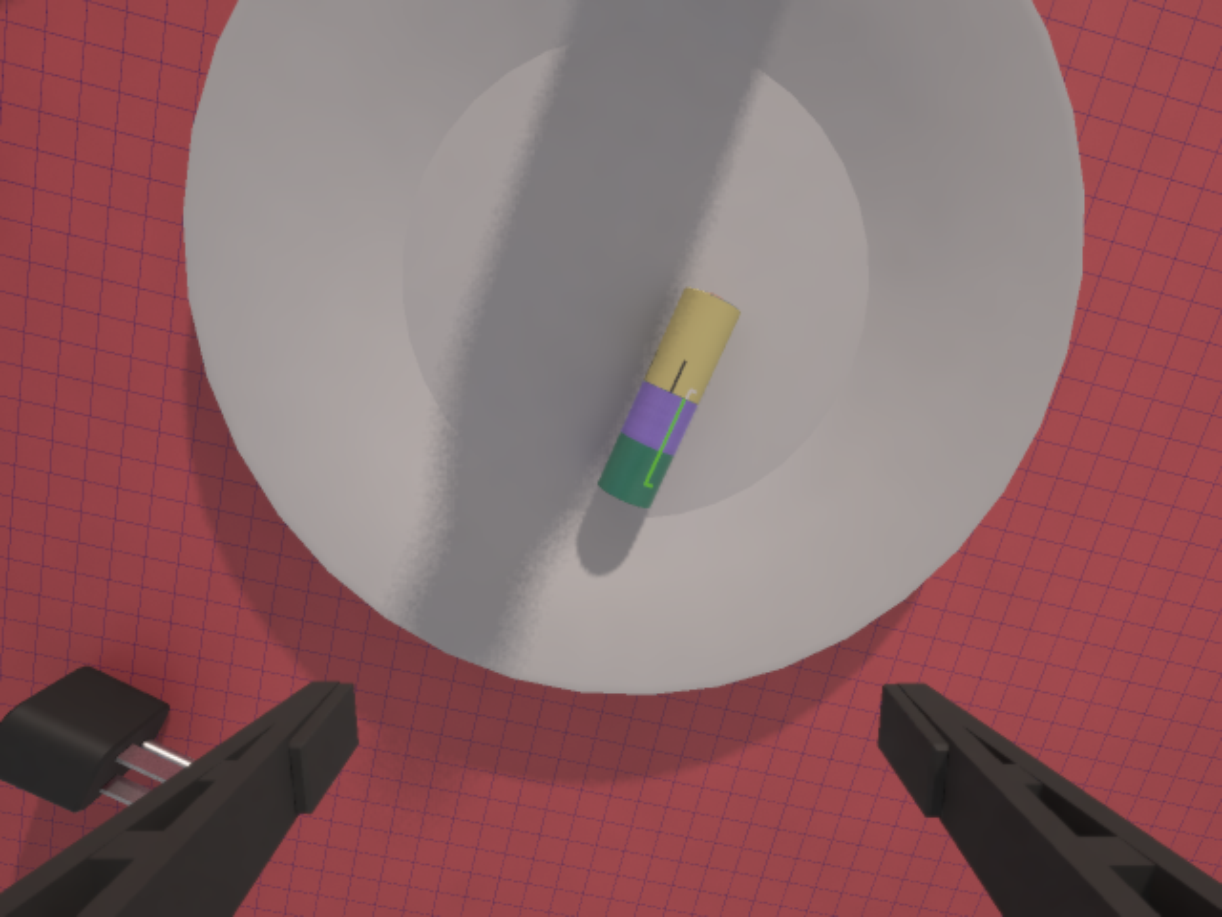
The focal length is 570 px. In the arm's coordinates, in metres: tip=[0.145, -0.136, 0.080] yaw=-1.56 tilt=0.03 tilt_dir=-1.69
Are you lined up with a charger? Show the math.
Charger: at (86, 742)
Where the gripper would land: (606, 520)
Gap right in the picture ≈ -0.159 m
Gap up in the picture ≈ -0.061 m
Picture right, in the arm's axes = (cos(yaw), sin(yaw)) = (cos(-1.56), sin(-1.56)) = (0.011, -1.000)
Picture up, in the arm's axes = (-sin(yaw), cos(yaw)) = (1.000, 0.011)
Move = gap right * picture right + gap up * picture up = -0.159 * (0.011, -1.000) + (-0.061) * (1.000, 0.011) = (-0.063, 0.158) m
New position = tip + move = (0.145, -0.136) + (-0.063, 0.158) = (0.082, 0.022) m
Distance to move = sqrt((-0.063)^2 + 0.158^2) = 0.170 m
Lined up (within 0.02 m)? 0.170 >= 0.02, so no
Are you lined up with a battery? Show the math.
Battery: at (669, 396)
Where the gripper would land: (606, 520)
Gap right in the picture ≈ 0.018 m
Gap up in the picture ≈ 0.042 m
Picture right, in the arm's axes = (cos(yaw), sin(yaw)) = (cos(-1.56), sin(-1.56)) = (0.011, -1.000)
Picture up, in the arm's axes = (-sin(yaw), cos(yaw)) = (1.000, 0.011)
Move = gap right * picture right + gap up * picture up = 0.018 * (0.011, -1.000) + 0.042 * (1.000, 0.011) = (0.042, -0.018) m
New position = tip + move = (0.145, -0.136) + (0.042, -0.018) = (0.187, -0.154) m
Distance to move = sqrt(0.042^2 + (-0.018)^2) = 0.046 m
Lined up (within 0.02 m)? 0.046 >= 0.02, so no
